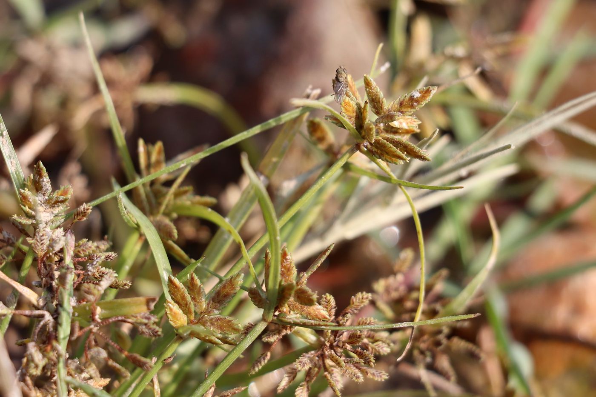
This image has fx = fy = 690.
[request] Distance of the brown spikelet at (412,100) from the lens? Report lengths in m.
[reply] 0.075 m
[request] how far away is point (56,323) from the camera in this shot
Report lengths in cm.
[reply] 7.2 cm
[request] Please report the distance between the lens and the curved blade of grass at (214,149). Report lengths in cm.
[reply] 8.0 cm
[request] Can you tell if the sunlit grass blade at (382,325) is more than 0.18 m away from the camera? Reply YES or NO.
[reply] NO
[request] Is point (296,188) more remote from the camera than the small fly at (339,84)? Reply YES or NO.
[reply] YES
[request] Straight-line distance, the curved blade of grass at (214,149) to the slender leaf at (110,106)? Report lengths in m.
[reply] 0.017 m
